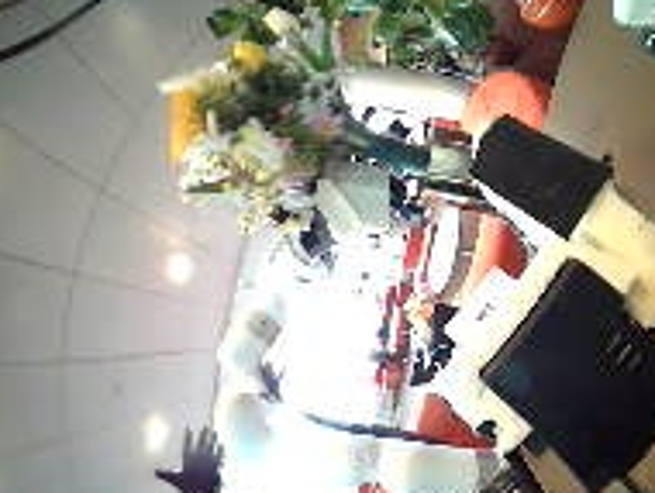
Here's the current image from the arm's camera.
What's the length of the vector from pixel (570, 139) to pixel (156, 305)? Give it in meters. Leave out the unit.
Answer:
2.71
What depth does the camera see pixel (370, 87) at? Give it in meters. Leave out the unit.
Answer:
2.82
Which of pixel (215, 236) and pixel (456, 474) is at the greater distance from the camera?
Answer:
pixel (215, 236)
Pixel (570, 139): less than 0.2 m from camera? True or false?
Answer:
false
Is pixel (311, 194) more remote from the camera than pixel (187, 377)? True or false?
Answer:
false
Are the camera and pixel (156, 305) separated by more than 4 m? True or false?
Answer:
false
